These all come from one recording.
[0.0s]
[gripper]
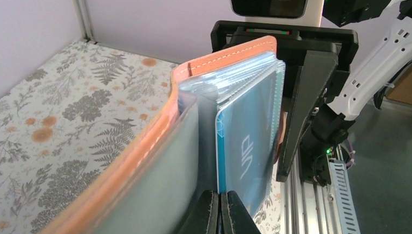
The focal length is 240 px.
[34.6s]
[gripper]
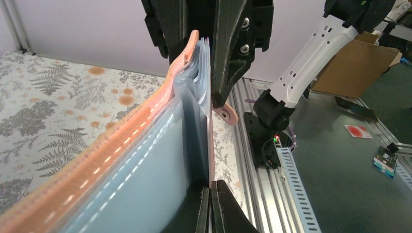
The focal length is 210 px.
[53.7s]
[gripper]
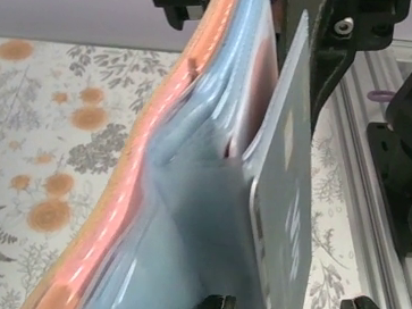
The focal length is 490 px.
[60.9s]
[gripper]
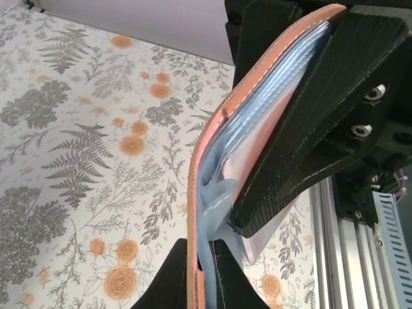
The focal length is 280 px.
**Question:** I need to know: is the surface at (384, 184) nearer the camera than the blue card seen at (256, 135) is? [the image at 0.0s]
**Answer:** no

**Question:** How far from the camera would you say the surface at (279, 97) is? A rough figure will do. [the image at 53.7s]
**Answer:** ~90 millimeters

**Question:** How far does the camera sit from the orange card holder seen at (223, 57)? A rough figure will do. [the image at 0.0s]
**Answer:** ~99 millimeters

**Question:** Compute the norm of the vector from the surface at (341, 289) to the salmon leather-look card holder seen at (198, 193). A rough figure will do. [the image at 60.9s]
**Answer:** ~419 millimeters

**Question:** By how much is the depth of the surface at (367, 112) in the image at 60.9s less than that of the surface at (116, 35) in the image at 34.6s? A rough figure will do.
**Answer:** 592 millimeters

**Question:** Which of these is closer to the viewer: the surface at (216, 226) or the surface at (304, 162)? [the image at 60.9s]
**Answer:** the surface at (216, 226)

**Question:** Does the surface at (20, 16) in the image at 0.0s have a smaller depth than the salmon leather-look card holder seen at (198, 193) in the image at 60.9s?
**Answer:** no

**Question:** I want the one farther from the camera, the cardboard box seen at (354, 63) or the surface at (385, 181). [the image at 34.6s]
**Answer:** the cardboard box seen at (354, 63)

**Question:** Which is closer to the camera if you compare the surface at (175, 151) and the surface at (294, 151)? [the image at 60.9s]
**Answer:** the surface at (294, 151)

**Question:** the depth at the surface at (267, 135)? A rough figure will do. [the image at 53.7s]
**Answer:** ~83 millimeters

